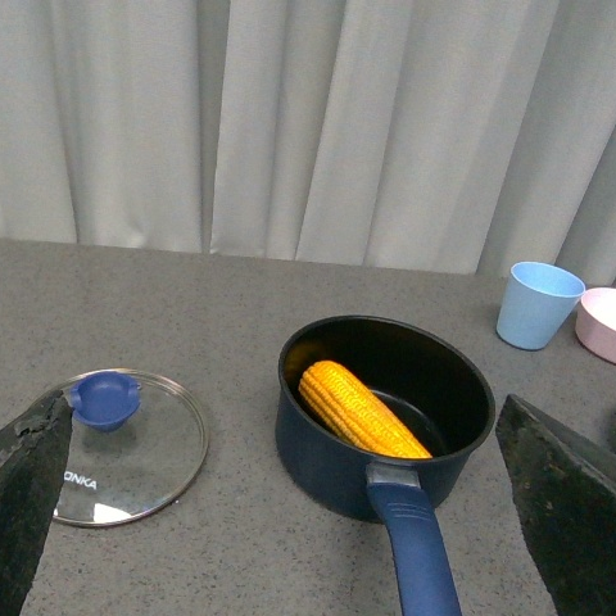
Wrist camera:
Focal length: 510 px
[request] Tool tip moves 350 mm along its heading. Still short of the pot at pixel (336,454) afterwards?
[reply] no
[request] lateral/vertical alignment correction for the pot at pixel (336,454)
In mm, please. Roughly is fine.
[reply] I'd say 60 mm right and 185 mm down.
